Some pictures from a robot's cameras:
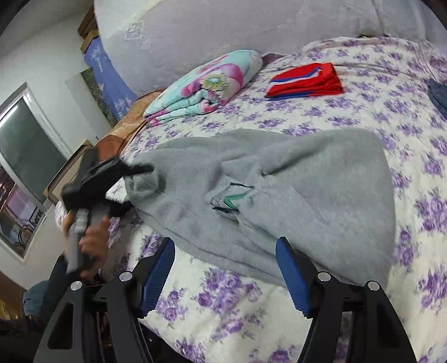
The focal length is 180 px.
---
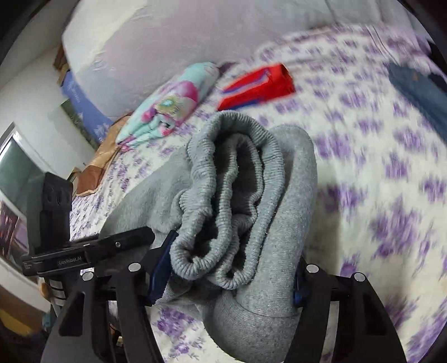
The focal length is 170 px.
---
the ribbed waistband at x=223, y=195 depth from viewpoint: 9.6 centimetres
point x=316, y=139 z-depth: 23.6 centimetres
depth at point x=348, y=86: 27.5 centimetres
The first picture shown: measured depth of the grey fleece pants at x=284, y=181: 18.4 centimetres
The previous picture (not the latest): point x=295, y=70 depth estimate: 47.4 centimetres
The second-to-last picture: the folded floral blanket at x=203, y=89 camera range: 52.8 centimetres
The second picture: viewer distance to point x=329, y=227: 15.6 centimetres
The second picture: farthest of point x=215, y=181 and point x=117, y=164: point x=117, y=164
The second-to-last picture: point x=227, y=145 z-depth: 32.6 centimetres
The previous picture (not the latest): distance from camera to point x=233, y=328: 13.6 centimetres
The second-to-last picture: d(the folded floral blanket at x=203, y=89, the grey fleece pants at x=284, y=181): 46.9 centimetres
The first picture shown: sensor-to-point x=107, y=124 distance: 152.2 centimetres
